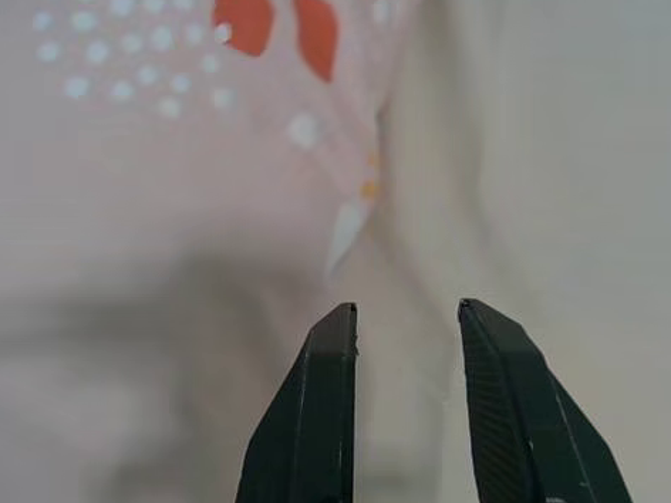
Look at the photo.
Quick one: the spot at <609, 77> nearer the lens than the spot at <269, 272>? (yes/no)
no
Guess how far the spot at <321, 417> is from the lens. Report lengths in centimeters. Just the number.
7.7
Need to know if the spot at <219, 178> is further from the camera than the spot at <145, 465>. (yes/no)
yes
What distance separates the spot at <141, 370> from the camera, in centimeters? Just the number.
15.5
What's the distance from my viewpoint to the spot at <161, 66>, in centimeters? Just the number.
17.3
